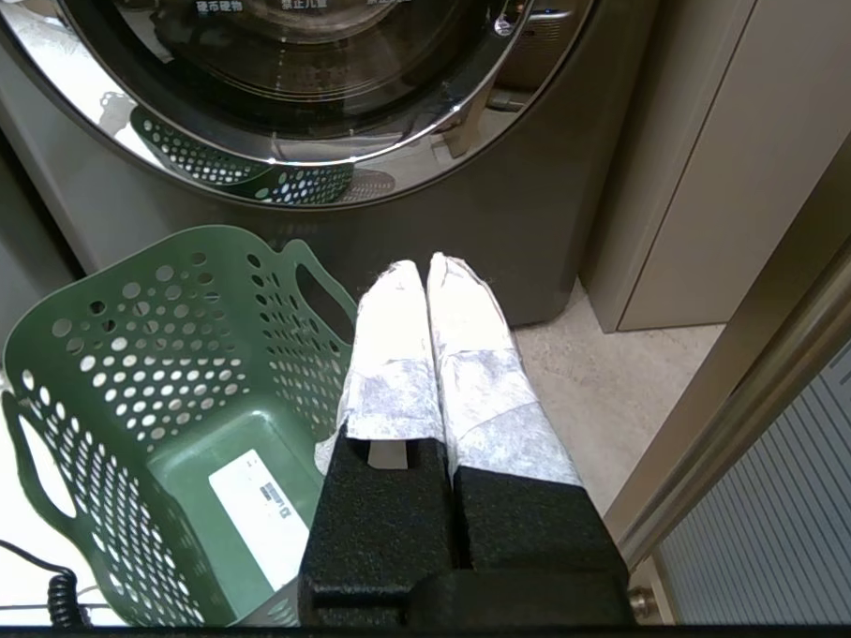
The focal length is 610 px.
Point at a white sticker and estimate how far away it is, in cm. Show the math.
Position in the image: (261, 512)
Edges: (240, 534), (291, 503)
Size in pixels = √((291 - 240)² + (534 - 503)²) = 60 px
Physical size ≈ 6.8 cm
Distance = focal length · physical size / size in pixels = 610 · 6.8 / 60 = 69.1 cm
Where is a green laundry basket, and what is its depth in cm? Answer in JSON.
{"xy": [178, 360], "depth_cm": 72.2}
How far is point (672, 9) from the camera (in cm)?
57.7
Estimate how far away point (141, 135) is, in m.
0.585
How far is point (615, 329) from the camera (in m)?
0.858
